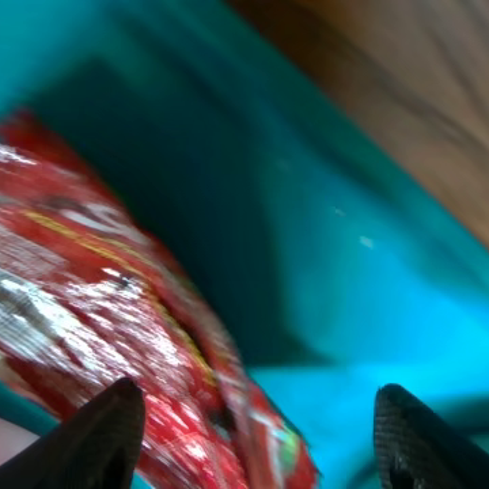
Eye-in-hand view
The separation between the fingertips and the teal tray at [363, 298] measures 0.041 m.
